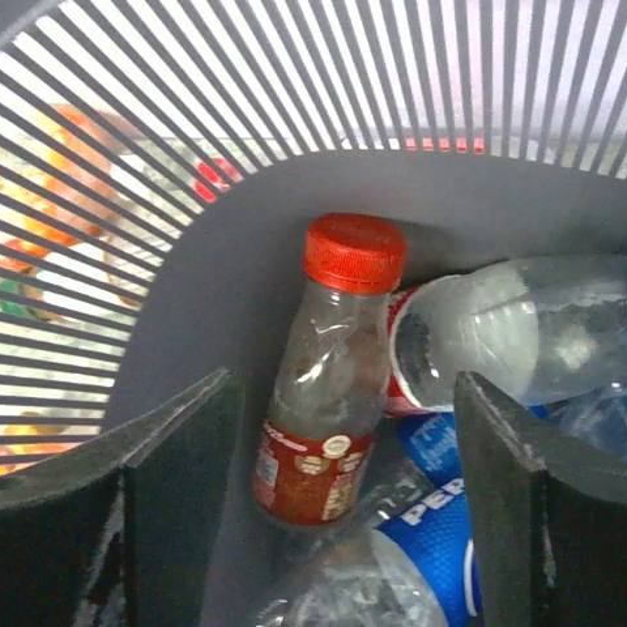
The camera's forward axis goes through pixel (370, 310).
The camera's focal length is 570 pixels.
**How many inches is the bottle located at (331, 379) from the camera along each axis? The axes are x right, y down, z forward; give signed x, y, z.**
(-0.6, 1.1, 9.2)

